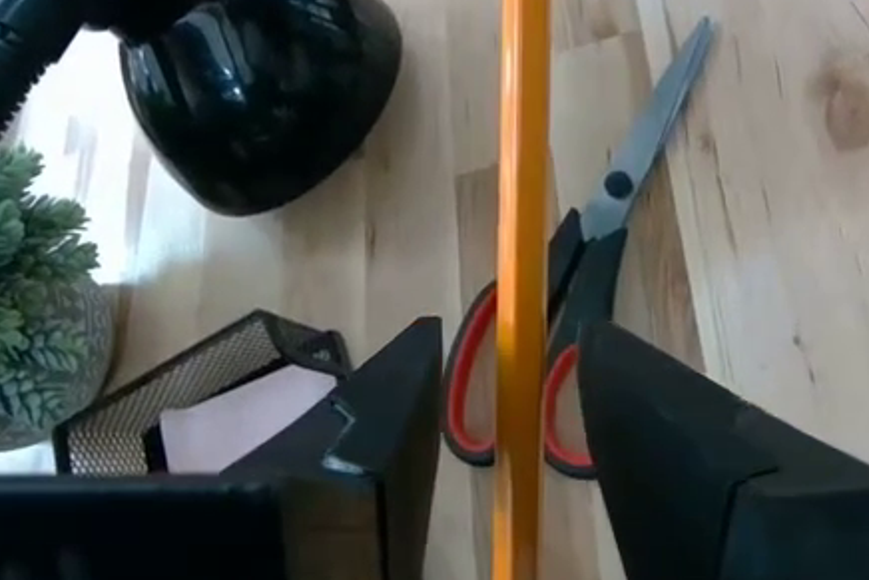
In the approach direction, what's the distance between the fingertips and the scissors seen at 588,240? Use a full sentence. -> Counting only the direction the gripper points, the scissors seen at 588,240 is ahead of the jaw tips by 140 mm.
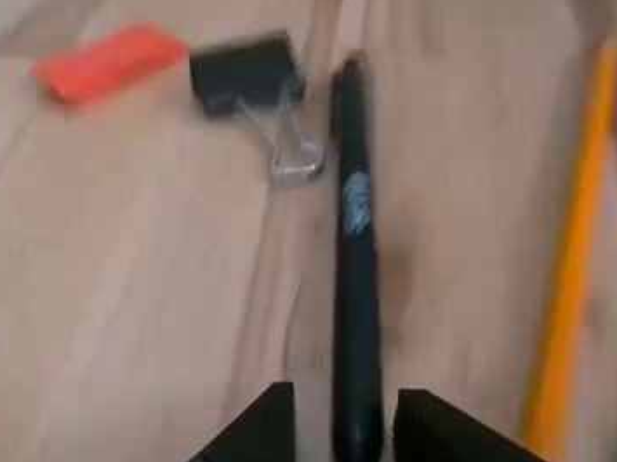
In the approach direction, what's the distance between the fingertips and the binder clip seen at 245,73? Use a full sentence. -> Counting only the direction the gripper points, the binder clip seen at 245,73 is ahead of the jaw tips by 88 mm.
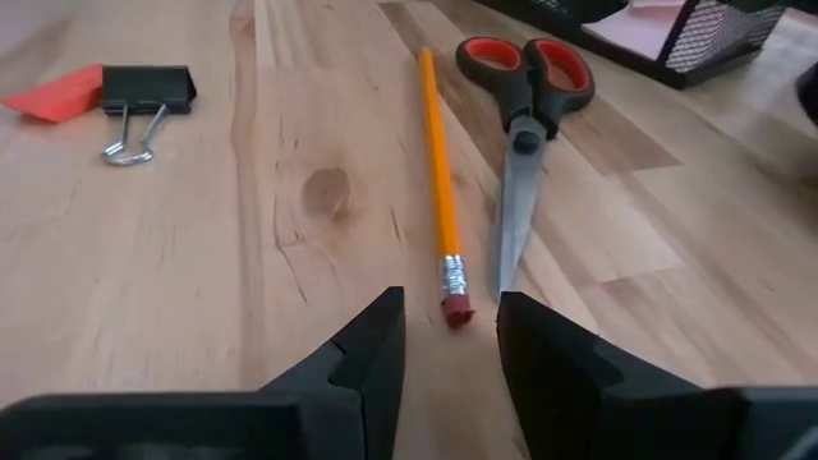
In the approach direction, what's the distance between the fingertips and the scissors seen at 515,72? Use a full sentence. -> Counting only the direction the gripper points, the scissors seen at 515,72 is ahead of the jaw tips by 129 mm.
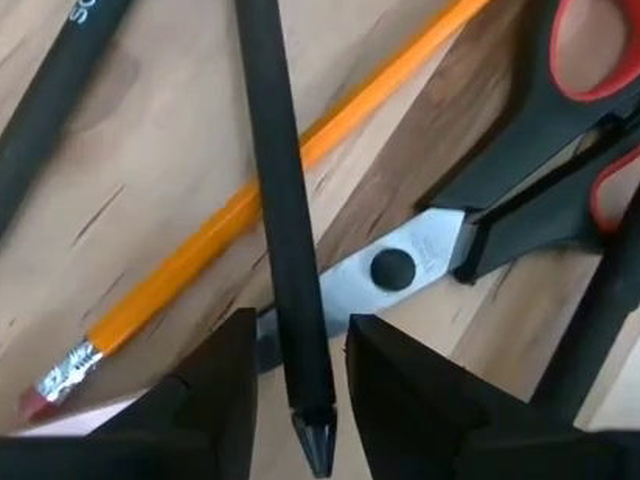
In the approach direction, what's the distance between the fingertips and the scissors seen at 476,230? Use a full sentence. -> Counting only the direction the gripper points, the scissors seen at 476,230 is ahead of the jaw tips by 19 mm.
